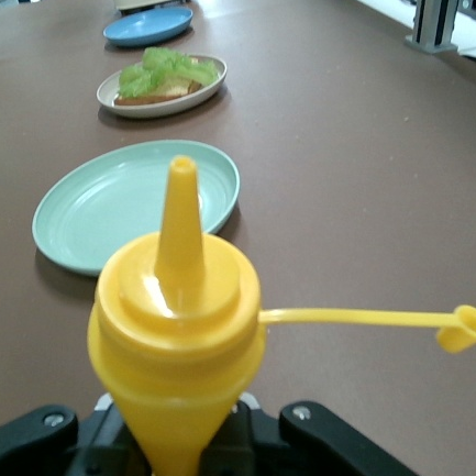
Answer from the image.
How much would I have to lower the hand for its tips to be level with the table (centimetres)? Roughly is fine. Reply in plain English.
I'd estimate 10 cm.
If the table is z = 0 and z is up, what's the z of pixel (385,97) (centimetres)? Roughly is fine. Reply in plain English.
It's 0 cm up.
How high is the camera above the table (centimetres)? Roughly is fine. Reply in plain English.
The camera is at 25 cm.
